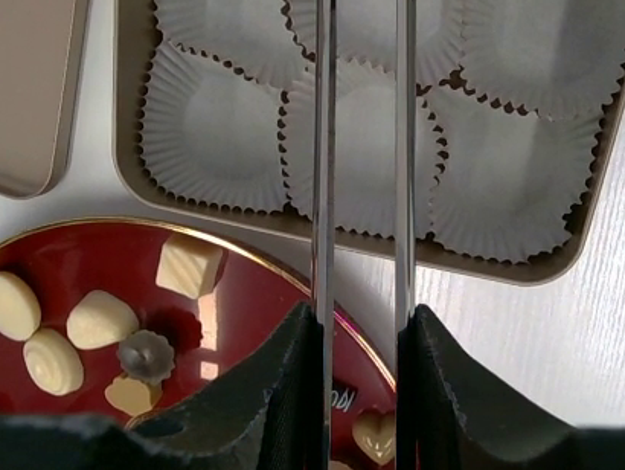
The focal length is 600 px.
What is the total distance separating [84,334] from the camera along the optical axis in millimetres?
318

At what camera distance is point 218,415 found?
8.0 centimetres

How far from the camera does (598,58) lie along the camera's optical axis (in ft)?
0.71

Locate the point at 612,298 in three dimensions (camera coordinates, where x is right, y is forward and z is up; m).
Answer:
(0.137, 0.260, -0.029)

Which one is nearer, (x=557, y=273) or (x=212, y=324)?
(x=557, y=273)

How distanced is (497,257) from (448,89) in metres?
0.07

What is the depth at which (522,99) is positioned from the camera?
0.718 ft

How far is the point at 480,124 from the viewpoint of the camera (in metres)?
0.25

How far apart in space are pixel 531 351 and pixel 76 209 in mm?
240

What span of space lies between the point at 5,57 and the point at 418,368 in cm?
28.1

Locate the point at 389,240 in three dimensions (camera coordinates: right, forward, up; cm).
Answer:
(3.2, 24.3, -0.2)

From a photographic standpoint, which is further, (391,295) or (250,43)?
(391,295)

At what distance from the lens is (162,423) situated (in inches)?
3.00

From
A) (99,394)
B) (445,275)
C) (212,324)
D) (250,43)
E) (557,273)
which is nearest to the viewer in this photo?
(557,273)

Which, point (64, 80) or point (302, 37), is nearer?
point (302, 37)

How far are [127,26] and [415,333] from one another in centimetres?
17.6

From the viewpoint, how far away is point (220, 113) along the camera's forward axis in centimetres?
27.9

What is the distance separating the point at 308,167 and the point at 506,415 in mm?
186

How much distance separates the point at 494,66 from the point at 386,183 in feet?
0.23

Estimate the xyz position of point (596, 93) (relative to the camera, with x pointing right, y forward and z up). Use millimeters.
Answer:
(104, 209, 52)

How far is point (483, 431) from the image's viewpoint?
0.07 metres

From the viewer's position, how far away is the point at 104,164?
0.31m

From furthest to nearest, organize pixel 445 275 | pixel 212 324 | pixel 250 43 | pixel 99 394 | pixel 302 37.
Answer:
pixel 99 394 > pixel 212 324 > pixel 445 275 > pixel 250 43 > pixel 302 37
